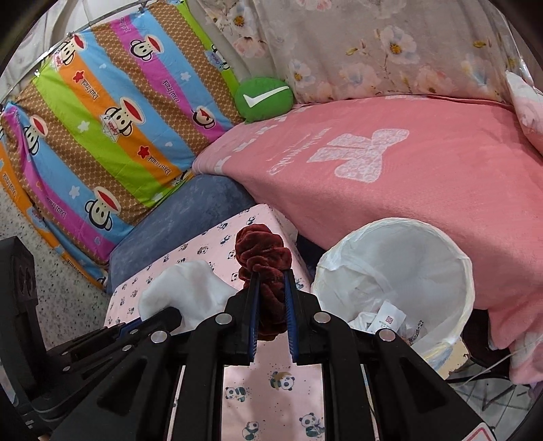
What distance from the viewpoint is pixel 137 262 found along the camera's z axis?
669 mm

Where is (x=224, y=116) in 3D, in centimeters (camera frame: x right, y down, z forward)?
(-28.7, -66.3, 109.5)

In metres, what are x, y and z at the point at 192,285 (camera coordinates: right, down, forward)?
(-0.064, 0.046, 0.157)

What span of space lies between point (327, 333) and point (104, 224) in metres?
1.13

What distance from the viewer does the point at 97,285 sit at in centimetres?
78.0

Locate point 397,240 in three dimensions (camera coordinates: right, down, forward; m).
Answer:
(0.224, 0.021, 0.331)

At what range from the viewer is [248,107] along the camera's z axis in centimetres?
109.1

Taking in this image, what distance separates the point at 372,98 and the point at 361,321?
0.88 m

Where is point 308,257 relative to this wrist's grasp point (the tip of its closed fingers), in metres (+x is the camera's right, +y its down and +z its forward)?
(0.115, 0.059, 0.549)

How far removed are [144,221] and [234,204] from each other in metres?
0.52

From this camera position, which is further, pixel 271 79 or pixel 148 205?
pixel 271 79

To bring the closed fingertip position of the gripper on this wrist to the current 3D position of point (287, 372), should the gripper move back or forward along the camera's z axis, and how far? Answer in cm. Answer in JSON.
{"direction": "forward", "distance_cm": 10.2}

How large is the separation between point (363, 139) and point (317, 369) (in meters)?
0.54

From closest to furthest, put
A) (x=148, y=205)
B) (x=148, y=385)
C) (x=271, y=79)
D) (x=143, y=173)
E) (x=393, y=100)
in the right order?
1. (x=148, y=385)
2. (x=393, y=100)
3. (x=143, y=173)
4. (x=148, y=205)
5. (x=271, y=79)

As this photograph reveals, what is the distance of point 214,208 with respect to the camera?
0.81 m

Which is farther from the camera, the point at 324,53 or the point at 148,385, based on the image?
the point at 324,53

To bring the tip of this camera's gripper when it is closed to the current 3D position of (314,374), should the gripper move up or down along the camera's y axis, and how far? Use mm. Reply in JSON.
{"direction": "down", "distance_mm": 149}

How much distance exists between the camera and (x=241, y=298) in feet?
0.30

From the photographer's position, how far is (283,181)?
1.754 ft

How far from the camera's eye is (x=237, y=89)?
3.561 ft

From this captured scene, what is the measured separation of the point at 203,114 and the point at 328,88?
0.69 metres

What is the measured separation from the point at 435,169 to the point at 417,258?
18.1 cm

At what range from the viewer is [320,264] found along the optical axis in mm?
318

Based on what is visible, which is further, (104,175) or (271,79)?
(271,79)

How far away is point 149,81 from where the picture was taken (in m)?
0.72

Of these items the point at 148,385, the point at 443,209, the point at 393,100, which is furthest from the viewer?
the point at 393,100

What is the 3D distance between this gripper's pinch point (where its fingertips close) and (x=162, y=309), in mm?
91
